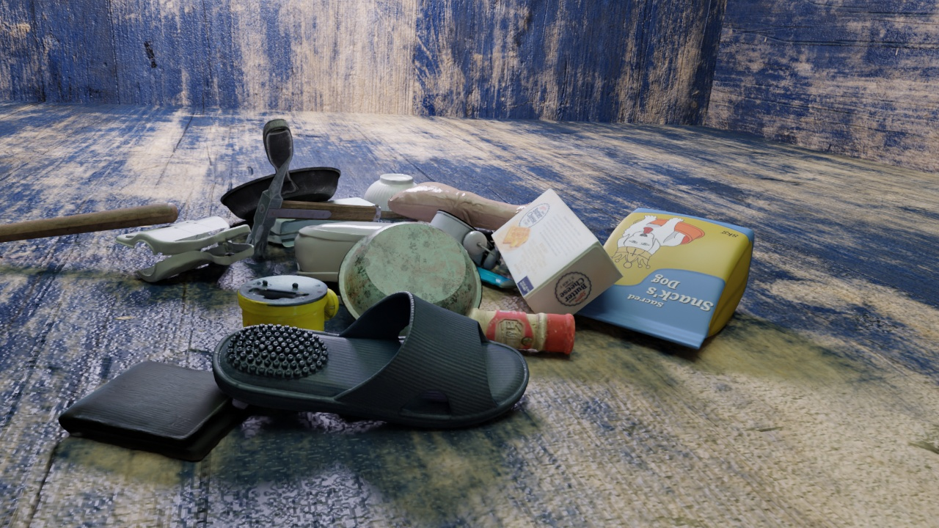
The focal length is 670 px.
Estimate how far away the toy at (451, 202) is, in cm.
102.4
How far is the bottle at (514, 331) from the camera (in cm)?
68.9
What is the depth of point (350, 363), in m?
0.51
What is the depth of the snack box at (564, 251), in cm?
81.8
